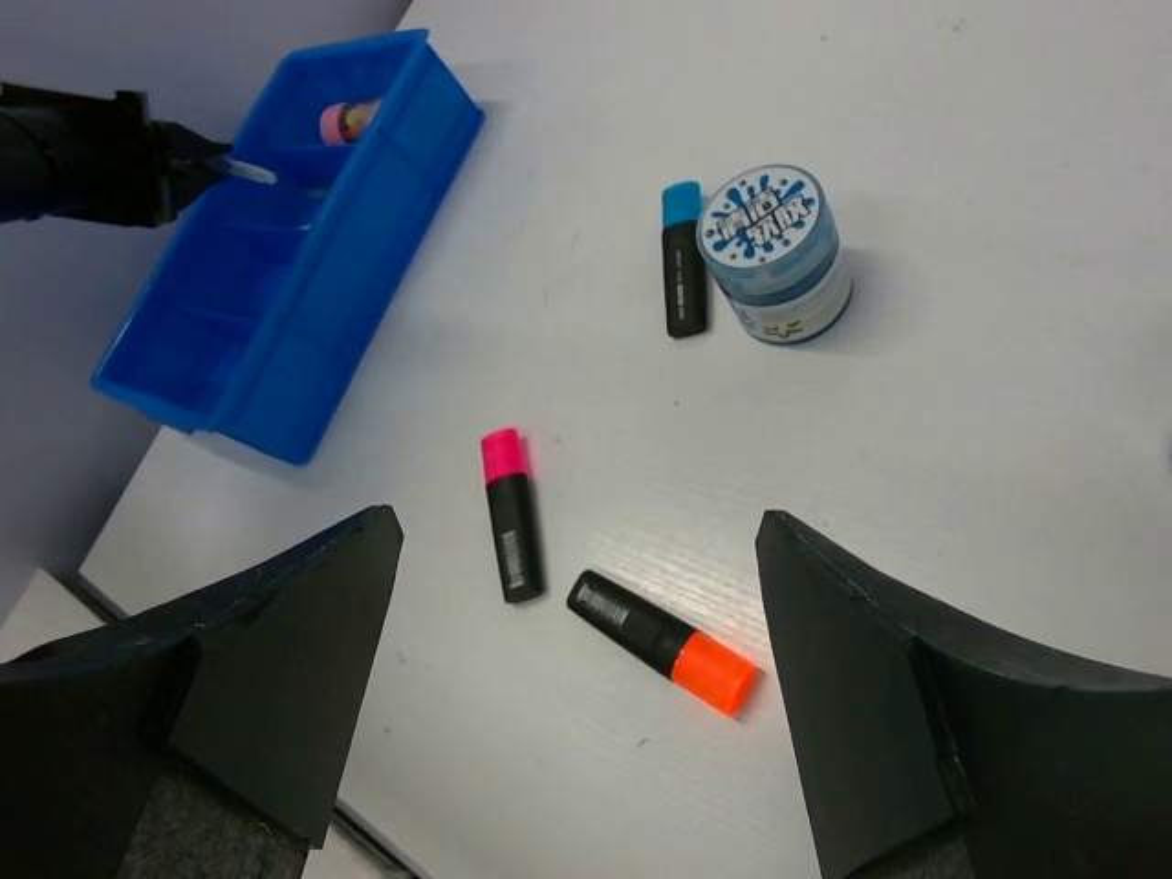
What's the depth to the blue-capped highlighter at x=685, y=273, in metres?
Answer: ~0.425 m.
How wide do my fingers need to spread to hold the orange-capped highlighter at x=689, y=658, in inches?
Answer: ~1.0 in.
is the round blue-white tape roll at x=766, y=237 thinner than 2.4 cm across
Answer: No.
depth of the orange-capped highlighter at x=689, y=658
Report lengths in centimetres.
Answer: ~33.0 cm.
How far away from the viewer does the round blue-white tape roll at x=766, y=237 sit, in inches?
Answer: ~13.4 in.
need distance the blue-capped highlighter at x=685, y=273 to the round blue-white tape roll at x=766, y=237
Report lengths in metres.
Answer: ~0.090 m.
